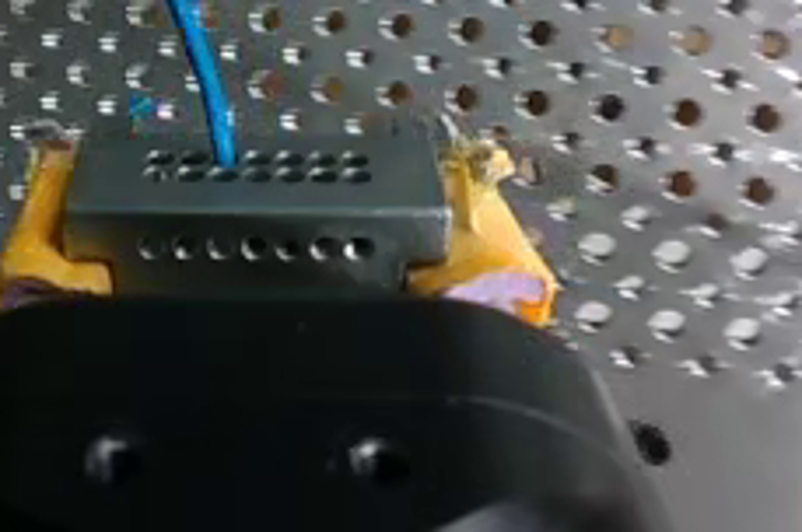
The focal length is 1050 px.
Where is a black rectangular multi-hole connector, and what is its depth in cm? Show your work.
Location: (320, 215)
Edges: (67, 216), (445, 208)
Size in pixels = sqrt((445 - 67)^2 + (216 - 208)^2) = 378 px
True size: about 4.2 cm
Distance = focal length * true size / size in pixels = 1050 * 4.2 / 378 = 11.7 cm
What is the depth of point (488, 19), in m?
0.317
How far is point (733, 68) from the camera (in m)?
0.302
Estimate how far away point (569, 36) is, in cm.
31.2
